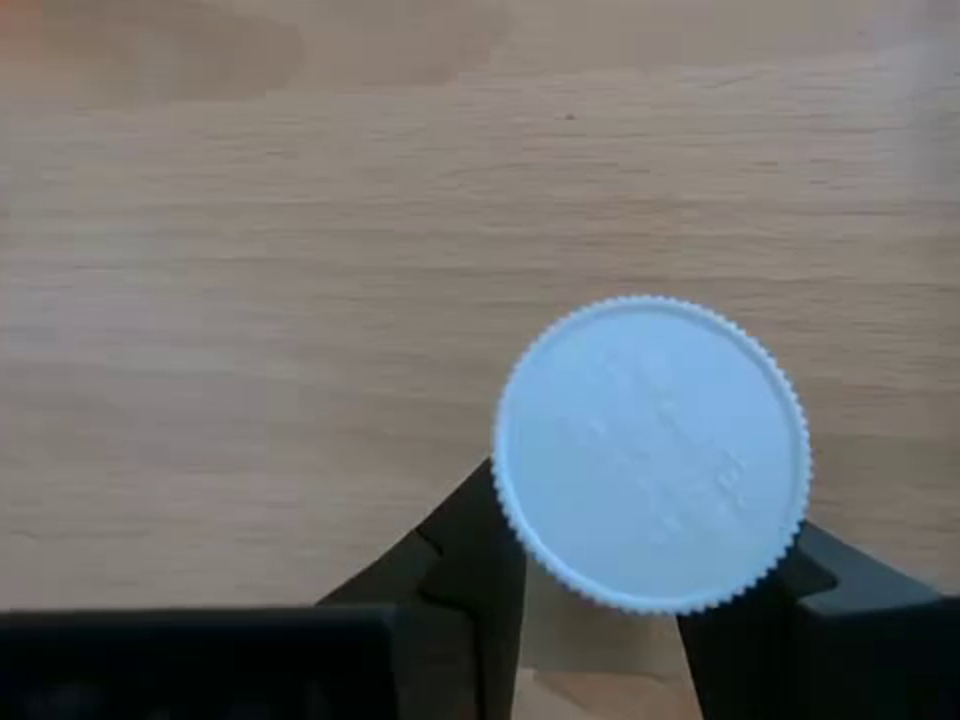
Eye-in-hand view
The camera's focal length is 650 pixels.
Question: In this image, is the white cap narrower than 2 in? Answer yes or no.
Answer: Yes.

